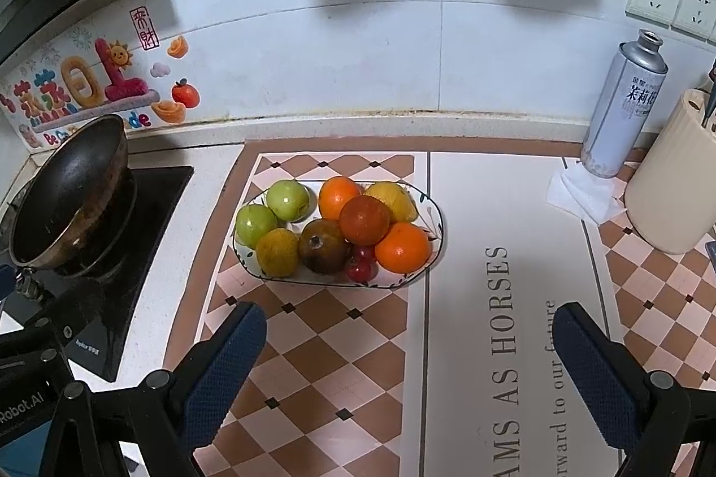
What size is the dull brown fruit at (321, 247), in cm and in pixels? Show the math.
True size ≈ 6.2 cm
Edges: (309, 223), (335, 272)
Size in pixels = √((335 - 309)² + (272 - 223)²) = 55 px
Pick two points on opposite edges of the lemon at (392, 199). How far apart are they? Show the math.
True size ≈ 6.6 cm
Edges: (376, 182), (413, 220)
Size in pixels = √((413 - 376)² + (220 - 182)²) = 53 px
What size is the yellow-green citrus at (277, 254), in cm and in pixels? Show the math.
True size ≈ 5.7 cm
Edges: (276, 228), (278, 278)
Size in pixels = √((278 - 276)² + (278 - 228)²) = 50 px
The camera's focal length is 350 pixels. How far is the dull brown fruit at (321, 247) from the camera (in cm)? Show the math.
Distance from the camera = focal length × true size / size in pixels = 350 × 6.2 / 55 = 39.5 cm
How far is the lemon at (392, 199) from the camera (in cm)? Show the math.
Distance from the camera = focal length × true size / size in pixels = 350 × 6.6 / 53 = 43.6 cm
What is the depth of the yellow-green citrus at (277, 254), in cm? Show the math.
Distance from the camera = focal length × true size / size in pixels = 350 × 5.7 / 50 = 39.9 cm
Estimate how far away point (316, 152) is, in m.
0.557
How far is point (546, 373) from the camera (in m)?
0.335
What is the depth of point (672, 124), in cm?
34.9
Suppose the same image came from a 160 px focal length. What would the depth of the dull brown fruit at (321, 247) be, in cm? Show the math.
Distance from the camera = focal length × true size / size in pixels = 160 × 6.2 / 55 = 18.0 cm
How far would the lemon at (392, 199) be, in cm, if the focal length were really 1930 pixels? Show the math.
Distance from the camera = focal length × true size / size in pixels = 1930 × 6.6 / 53 = 240.3 cm
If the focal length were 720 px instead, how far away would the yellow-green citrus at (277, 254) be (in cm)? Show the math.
Distance from the camera = focal length × true size / size in pixels = 720 × 5.7 / 50 = 82.1 cm
